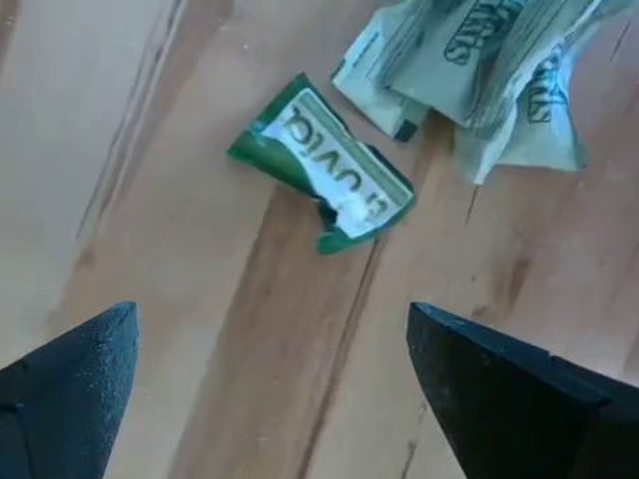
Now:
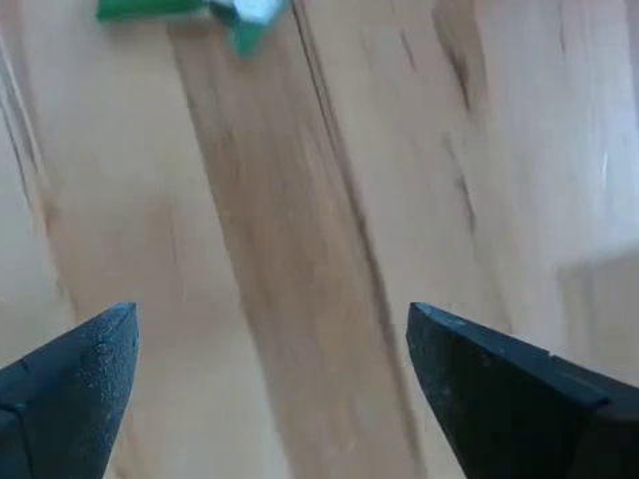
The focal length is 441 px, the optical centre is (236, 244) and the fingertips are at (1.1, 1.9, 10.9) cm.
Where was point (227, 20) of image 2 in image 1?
[325, 218]
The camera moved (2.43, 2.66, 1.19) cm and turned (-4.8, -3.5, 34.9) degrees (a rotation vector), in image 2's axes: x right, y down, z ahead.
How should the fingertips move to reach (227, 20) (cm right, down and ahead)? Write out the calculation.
In image 1: (325, 218)
Lens distortion: small
With the camera's turn undone = (325, 218) rotated by (4.8, 3.5, -34.9) degrees = (310, 127)
Parallax in y = 127 - 20 = 107 px
Pixels from centre = 127 - 244 = -117 px
Depth = (focal length * move down - pixels from centre * move ahead) / parallax = (441 * 2.66 - (-117) * 1.19) / 107 = (1173.06 - (-139.23)) / 107 = 1312.29 / 107 = 12.3 cm
Right of the camera = (x - centre x) * depth / focal length = (227 - 236) * 12.3 / 441 = -0.3 cm
Down from the camera = (y - centre y) * depth / focal length = (20 - 244) * 12.3 / 441 = -6.2 cm
From the fingertips = (right, down, depth) - fingertips = (-0.3, -6.2, 12.3) - (1.1, 1.9, 10.9) = (-1.4, -8.1, 1.4) cm
Would closing now pinch that exact spot? no
